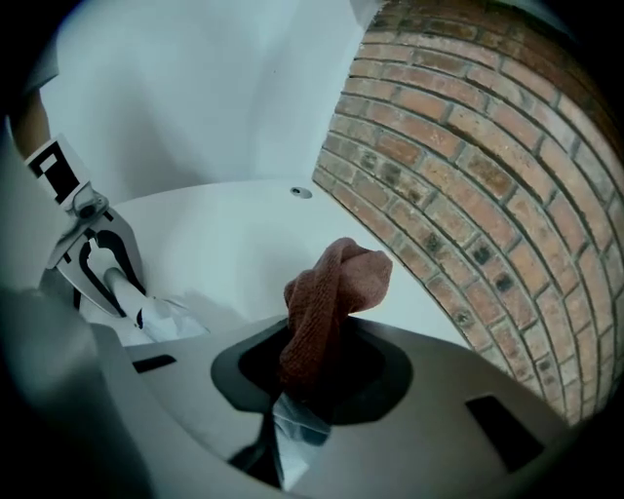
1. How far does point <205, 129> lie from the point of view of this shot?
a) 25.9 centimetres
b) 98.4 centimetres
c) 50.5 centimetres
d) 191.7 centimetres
a)
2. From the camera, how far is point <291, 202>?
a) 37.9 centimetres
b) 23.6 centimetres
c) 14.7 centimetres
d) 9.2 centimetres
a)
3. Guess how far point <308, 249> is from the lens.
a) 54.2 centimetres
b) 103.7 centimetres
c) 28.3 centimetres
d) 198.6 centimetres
c)
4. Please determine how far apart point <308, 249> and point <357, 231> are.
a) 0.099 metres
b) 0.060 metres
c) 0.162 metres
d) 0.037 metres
c)
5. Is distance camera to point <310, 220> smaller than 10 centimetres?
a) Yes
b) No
b)
